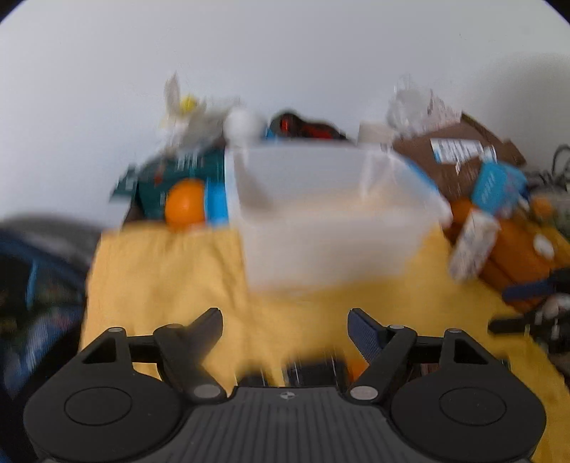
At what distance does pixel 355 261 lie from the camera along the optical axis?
322 mm

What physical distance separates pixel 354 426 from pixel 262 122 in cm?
56.7

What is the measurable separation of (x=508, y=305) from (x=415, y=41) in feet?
2.345

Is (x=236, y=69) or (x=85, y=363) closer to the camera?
(x=85, y=363)

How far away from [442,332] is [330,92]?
1.954ft

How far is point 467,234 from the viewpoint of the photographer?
355mm

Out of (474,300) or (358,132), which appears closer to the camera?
(474,300)

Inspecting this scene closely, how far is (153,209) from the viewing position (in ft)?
1.538

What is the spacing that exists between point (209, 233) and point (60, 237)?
2.024ft

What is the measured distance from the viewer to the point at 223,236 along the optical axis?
0.405 meters

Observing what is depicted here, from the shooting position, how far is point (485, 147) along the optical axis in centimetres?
43.6

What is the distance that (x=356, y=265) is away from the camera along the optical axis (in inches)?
13.01

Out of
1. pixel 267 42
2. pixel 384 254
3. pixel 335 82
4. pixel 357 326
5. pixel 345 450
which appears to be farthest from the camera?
pixel 335 82

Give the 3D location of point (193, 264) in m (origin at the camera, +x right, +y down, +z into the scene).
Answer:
(-0.125, 0.019, 0.349)

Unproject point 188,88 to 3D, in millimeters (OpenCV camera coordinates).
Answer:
(-221, -374, 503)

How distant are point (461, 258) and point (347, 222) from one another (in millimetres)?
262

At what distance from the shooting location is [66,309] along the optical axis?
18.67 inches

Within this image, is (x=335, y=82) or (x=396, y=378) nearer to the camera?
(x=396, y=378)

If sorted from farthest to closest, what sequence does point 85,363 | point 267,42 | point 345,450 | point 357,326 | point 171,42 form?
point 267,42 > point 171,42 > point 357,326 > point 85,363 > point 345,450

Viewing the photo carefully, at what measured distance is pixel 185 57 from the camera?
0.451 m

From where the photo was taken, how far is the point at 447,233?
0.461m

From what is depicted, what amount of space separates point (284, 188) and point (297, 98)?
12.97 inches

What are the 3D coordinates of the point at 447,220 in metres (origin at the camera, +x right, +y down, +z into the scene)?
(0.201, -0.036, 0.283)
